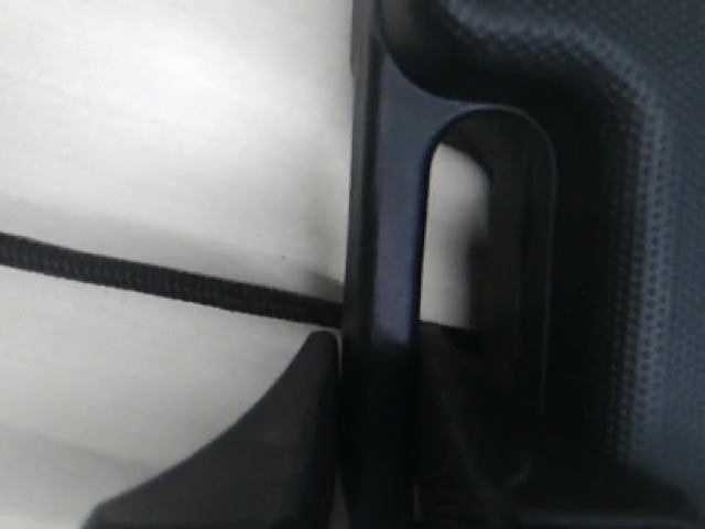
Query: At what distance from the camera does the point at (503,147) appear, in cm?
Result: 12.7cm.
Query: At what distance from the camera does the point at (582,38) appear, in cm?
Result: 9.8cm.
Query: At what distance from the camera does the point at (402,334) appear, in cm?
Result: 10.8cm.
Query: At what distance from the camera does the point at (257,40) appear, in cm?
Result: 13.8cm.
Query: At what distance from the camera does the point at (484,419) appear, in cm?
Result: 7.9cm.
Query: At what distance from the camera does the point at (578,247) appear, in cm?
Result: 10.9cm.
